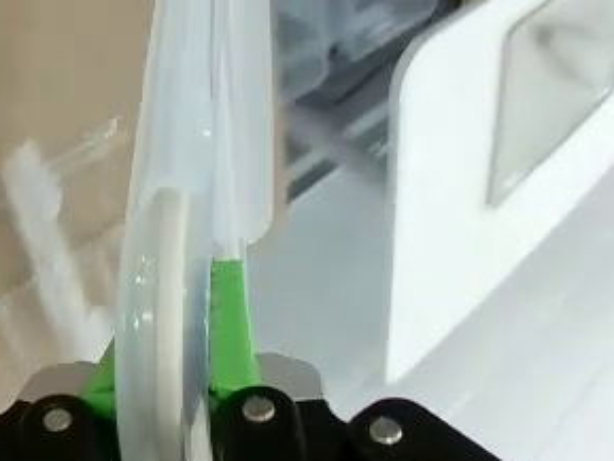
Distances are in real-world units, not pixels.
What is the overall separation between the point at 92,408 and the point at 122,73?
45.8cm

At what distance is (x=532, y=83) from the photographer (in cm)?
103.6

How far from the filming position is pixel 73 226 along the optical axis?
572 mm

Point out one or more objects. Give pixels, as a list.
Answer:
- clear lid [194, 139]

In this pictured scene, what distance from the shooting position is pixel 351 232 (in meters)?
2.169

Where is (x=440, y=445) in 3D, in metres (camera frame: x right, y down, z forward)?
(0.019, 0.029, 0.102)

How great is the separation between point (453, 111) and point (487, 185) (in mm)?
208

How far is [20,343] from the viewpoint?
1.930ft

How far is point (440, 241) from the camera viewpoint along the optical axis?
105.8cm

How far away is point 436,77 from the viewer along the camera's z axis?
0.845m

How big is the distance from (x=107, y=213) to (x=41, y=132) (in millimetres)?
100

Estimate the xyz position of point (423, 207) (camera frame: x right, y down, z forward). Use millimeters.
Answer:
(148, -28, 970)

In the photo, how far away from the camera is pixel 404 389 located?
1775 millimetres

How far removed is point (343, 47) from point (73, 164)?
1489 mm

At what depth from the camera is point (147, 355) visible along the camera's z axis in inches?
4.54
